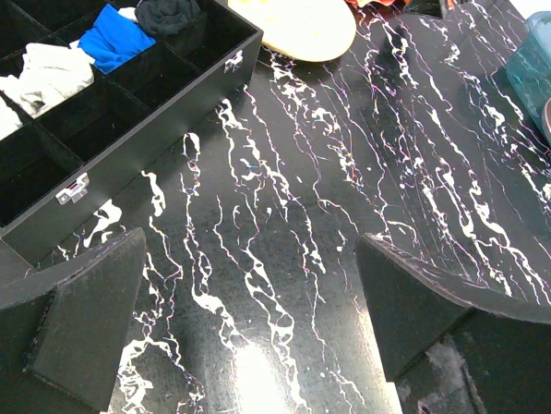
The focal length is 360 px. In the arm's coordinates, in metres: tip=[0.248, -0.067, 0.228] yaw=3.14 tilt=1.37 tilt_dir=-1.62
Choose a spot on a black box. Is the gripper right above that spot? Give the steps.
Black box: at (41, 182)
Spot straight below the gripper: (203, 325)
Offset right in the picture ≈ -0.172 m
Offset up in the picture ≈ 0.127 m
Picture right, in the arm's axes = (cos(yaw), sin(yaw)) = (cos(3.14), sin(3.14)) = (-1.000, 0.002)
Picture up, in the arm's axes = (-sin(yaw), cos(yaw)) = (-0.002, -1.000)
Move = offset right * picture right + offset up * picture up = -0.172 * (-1.000, 0.002) + 0.127 * (-0.002, -1.000) = (0.172, -0.127) m
Goal = tip + move = (0.248, -0.067) + (0.172, -0.127) = (0.420, -0.194) m
Length of the move = sqrt(0.172^2 + (-0.127)^2) = 0.214 m
Lined up (within 0.02 m)? 0.214 >= 0.02, so no
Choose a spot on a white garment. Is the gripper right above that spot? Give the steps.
White garment: at (57, 71)
Spot straight below the gripper: (203, 325)
Offset right in the picture ≈ -0.168 m
Offset up in the picture ≈ 0.225 m
Picture right, in the arm's axes = (cos(yaw), sin(yaw)) = (cos(3.14), sin(3.14)) = (-1.000, 0.002)
Picture up, in the arm's axes = (-sin(yaw), cos(yaw)) = (-0.002, -1.000)
Move = offset right * picture right + offset up * picture up = -0.168 * (-1.000, 0.002) + 0.225 * (-0.002, -1.000) = (0.168, -0.225) m
Goal = tip + move = (0.248, -0.067) + (0.168, -0.225) = (0.416, -0.292) m
Length of the move = sqrt(0.168^2 + (-0.225)^2) = 0.281 m
Lined up (within 0.02 m)? 0.281 >= 0.02, so no
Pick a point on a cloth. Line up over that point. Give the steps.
Cloth: at (114, 40)
Spot straight below the gripper: (203, 325)
Offset right in the picture ≈ -0.126 m
Offset up in the picture ≈ 0.288 m
Picture right, in the arm's axes = (cos(yaw), sin(yaw)) = (cos(3.14), sin(3.14)) = (-1.000, 0.002)
Picture up, in the arm's axes = (-sin(yaw), cos(yaw)) = (-0.002, -1.000)
Move = offset right * picture right + offset up * picture up = -0.126 * (-1.000, 0.002) + 0.288 * (-0.002, -1.000) = (0.125, -0.288) m
Goal = tip + move = (0.248, -0.067) + (0.125, -0.288) = (0.373, -0.355) m
Length of the move = sqrt(0.125^2 + (-0.288)^2) = 0.314 m
Lined up to begin with (within 0.02 m)? 0.314 >= 0.02, so no
